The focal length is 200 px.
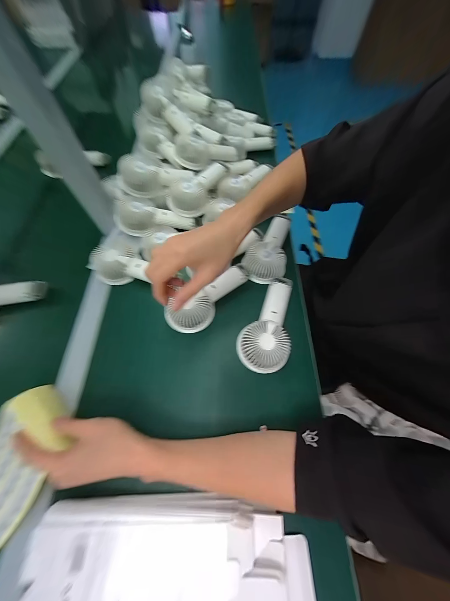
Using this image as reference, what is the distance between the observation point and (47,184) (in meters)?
0.408

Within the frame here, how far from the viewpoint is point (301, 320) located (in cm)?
39.5

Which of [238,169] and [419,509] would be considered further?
[238,169]

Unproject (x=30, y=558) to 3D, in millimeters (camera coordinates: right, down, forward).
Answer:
(-221, 292, 225)

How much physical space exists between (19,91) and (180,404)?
1.529 feet

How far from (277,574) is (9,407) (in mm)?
390

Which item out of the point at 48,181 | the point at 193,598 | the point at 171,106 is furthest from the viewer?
the point at 171,106

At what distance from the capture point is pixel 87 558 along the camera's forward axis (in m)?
0.225

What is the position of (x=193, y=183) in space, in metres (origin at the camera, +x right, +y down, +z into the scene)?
(-0.069, -0.256, 0.435)

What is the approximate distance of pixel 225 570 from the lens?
0.224 meters

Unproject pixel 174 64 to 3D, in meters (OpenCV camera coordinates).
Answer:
(-0.155, -0.727, 0.613)

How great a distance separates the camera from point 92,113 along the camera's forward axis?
1133 mm

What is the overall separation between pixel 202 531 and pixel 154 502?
72 mm

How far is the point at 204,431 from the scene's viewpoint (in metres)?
0.293

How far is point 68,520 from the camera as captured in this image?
23.8cm

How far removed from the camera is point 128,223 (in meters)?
0.415

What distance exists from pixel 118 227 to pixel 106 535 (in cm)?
48.2

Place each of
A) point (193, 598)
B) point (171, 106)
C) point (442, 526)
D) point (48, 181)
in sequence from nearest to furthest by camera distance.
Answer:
point (442, 526) → point (193, 598) → point (48, 181) → point (171, 106)

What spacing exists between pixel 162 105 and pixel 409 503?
0.793 m

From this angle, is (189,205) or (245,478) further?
(189,205)

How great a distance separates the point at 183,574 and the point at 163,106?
839mm

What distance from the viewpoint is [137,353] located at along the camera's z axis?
0.343 metres

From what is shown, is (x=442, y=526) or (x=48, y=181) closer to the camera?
(x=442, y=526)
